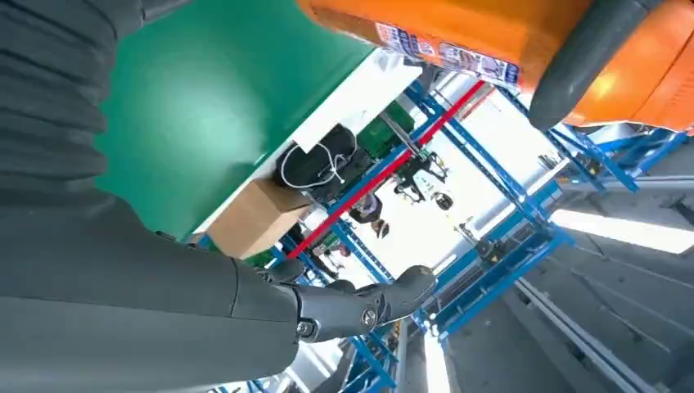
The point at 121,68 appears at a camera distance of 35.2 cm.
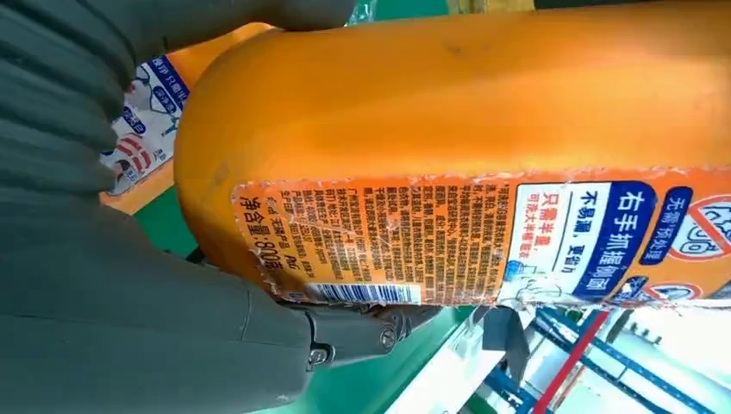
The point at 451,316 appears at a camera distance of 70.4 cm.
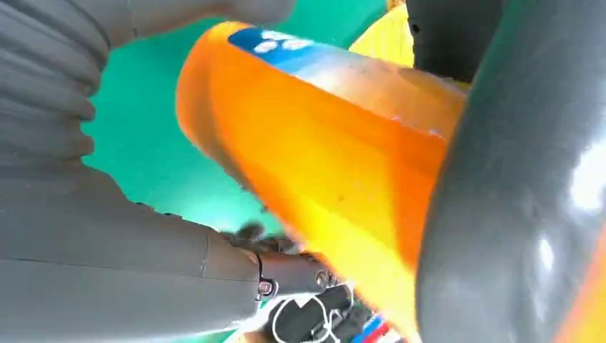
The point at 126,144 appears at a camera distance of 28.0 cm.
